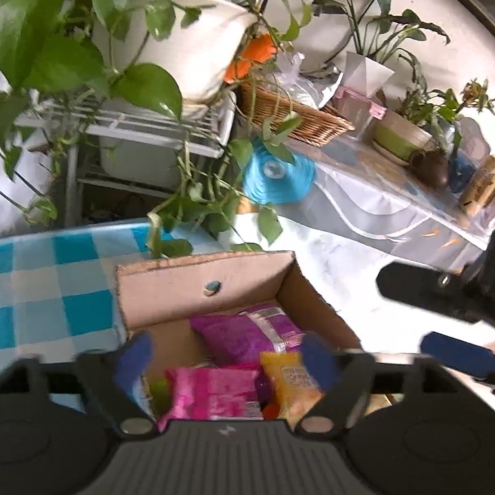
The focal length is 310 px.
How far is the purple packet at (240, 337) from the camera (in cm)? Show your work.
True span ≈ 8.6 cm
Edges: (204, 344), (299, 327)
Apparent span = √((299 − 204)² + (344 − 327)²) = 97 px
Distance = focal length × true span / apparent span = 310 × 8.6 / 97 = 27.5 cm
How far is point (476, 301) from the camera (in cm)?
6.6
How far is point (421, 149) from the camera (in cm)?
57.0
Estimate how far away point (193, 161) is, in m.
0.337
